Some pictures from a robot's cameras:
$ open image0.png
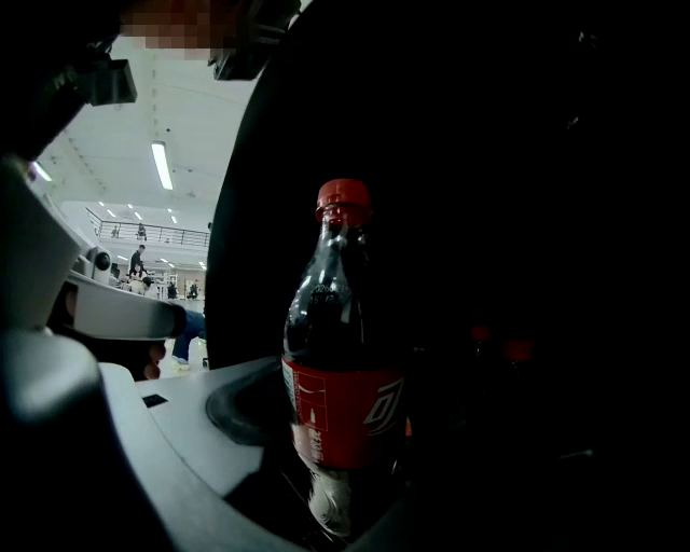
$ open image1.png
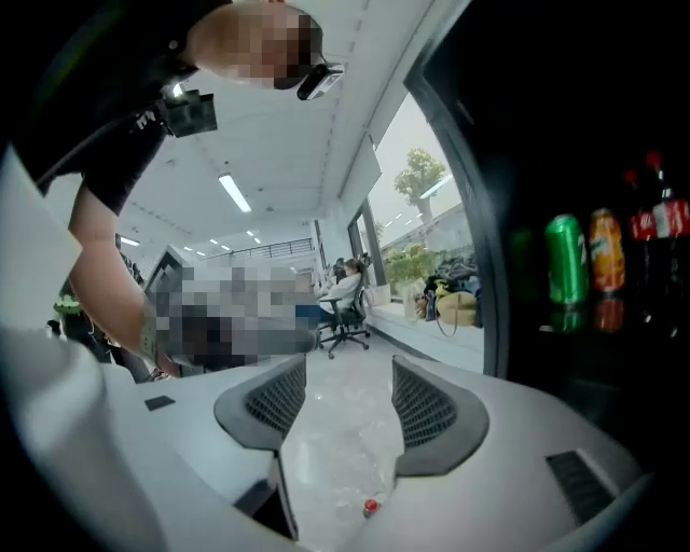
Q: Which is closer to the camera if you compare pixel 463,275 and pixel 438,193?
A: pixel 463,275
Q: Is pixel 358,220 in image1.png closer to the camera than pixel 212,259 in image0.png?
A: No.
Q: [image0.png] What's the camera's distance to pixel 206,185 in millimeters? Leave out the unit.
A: 2235
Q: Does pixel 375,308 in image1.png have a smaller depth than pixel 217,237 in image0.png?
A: No.
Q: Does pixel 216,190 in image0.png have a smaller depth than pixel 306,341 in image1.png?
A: No.
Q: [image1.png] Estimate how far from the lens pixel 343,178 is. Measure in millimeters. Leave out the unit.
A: 2639
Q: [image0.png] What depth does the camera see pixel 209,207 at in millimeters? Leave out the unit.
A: 2826
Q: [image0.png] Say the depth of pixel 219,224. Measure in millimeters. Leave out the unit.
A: 149
